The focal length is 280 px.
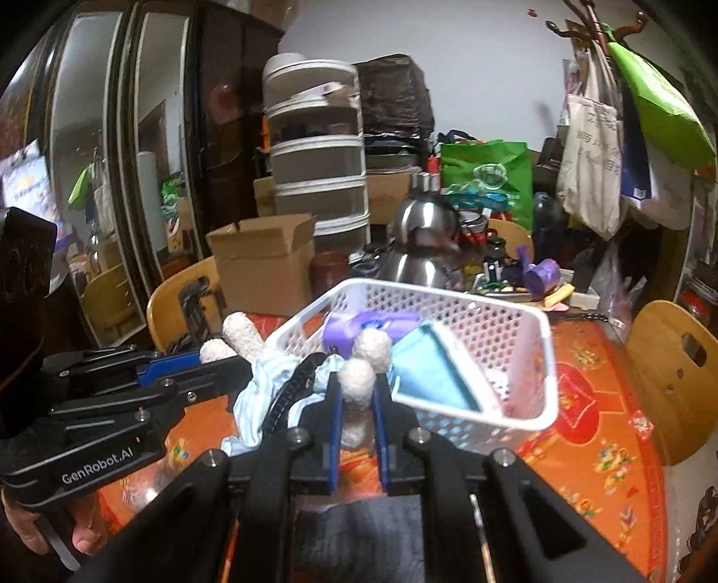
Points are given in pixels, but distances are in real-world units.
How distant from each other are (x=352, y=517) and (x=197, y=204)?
1027mm

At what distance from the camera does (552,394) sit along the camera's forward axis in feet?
0.603

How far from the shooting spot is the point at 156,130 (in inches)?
64.32

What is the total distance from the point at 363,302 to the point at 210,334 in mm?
309

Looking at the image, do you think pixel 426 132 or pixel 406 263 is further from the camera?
pixel 426 132

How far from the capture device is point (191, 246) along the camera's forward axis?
58.75 inches

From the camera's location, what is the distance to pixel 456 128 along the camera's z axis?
1.102m

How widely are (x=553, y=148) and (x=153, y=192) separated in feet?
6.224

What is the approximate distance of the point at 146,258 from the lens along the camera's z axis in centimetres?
69.6

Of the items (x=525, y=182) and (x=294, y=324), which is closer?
(x=294, y=324)

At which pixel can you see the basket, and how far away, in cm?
[535, 360], 26.4 cm

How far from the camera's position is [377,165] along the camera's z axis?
92.3cm

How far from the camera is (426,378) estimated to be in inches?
10.61

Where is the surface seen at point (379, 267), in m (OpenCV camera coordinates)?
(0.045, -0.054, 0.613)

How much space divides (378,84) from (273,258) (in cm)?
81.8

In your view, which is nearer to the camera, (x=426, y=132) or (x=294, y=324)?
(x=294, y=324)

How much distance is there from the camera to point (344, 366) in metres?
0.108

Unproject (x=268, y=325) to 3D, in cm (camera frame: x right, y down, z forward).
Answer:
(-18.9, 6.9, 55.4)
